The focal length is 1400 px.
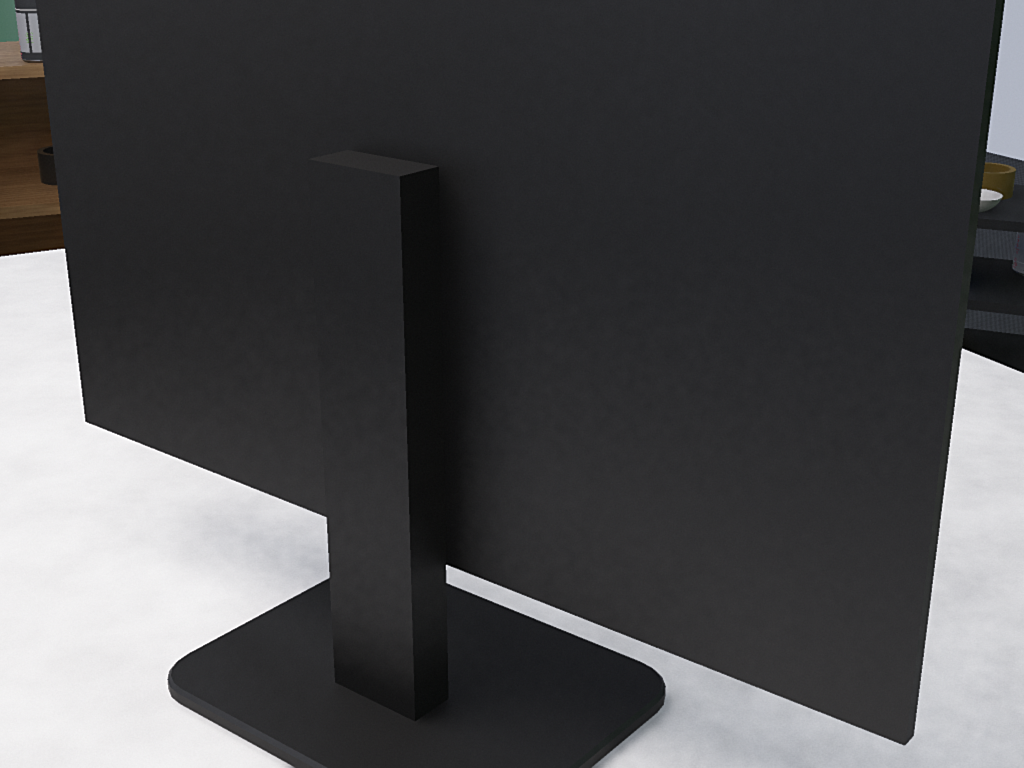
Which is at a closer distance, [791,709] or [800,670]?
[800,670]

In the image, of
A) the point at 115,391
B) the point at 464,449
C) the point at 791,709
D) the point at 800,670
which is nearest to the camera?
the point at 800,670

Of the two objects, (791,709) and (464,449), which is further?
(791,709)

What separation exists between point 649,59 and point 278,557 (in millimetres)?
451

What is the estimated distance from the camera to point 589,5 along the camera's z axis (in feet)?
1.758

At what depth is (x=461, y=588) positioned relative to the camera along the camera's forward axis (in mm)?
827

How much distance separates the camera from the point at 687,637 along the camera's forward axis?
59.5cm

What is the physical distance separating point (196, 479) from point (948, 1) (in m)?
0.657

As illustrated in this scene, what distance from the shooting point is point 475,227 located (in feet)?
1.982

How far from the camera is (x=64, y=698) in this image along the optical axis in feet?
2.363

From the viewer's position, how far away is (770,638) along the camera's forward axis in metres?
0.568

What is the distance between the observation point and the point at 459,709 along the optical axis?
694mm

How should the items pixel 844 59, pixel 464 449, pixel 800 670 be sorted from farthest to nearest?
pixel 464 449, pixel 800 670, pixel 844 59

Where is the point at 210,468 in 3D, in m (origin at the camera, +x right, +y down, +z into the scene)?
(-0.167, 0.047, 0.777)

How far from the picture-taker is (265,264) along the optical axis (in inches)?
27.48

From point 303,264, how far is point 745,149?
0.253 m

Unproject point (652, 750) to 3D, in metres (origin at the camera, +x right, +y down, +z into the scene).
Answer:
(0.068, 0.178, 0.679)

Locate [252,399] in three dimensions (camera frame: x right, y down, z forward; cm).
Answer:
(-13.6, 0.8, 73.6)

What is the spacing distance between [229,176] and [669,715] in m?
0.348

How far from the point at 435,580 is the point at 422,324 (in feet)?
0.429

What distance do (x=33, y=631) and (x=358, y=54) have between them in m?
0.383

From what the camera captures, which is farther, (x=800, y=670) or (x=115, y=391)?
(x=115, y=391)

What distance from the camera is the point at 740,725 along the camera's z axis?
699mm
